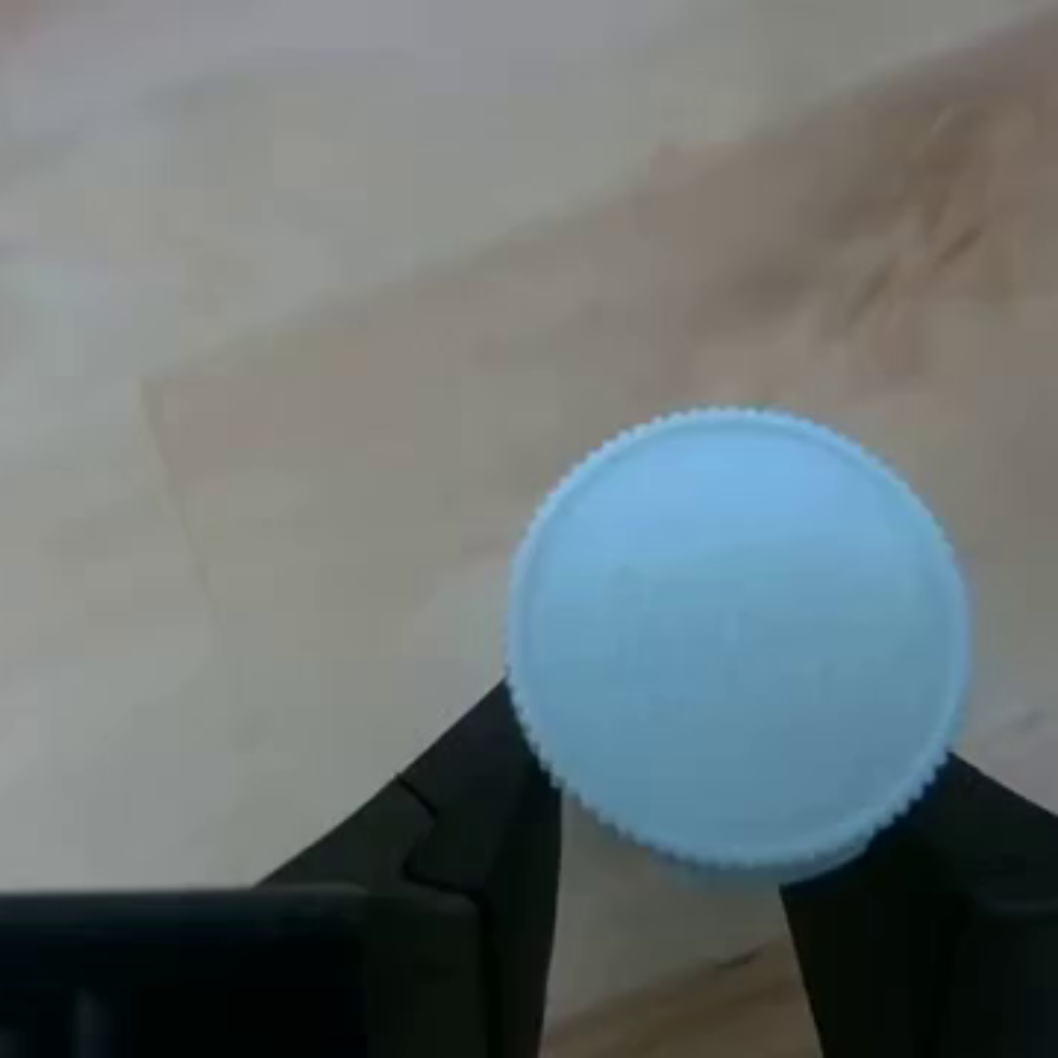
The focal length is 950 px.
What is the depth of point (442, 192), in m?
0.135
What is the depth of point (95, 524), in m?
0.124
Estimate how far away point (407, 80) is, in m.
0.140
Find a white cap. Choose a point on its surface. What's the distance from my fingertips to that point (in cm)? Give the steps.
Where the fingertips would meet: at (653, 704), depth ≈ 11.0 cm
White cap: at (736, 577), depth ≈ 6.1 cm
Forward = object depth - fingertip depth = 6.1 - 11.0 = -4.9 cm
Right of the fingertips ≈ 0.1 cm
Down from the fingertips ≈ -1.7 cm
Distance = √(forward² + right² + down²) = √((-4.9)² + 0.1² + (-1.7)²) = 5.2 cm
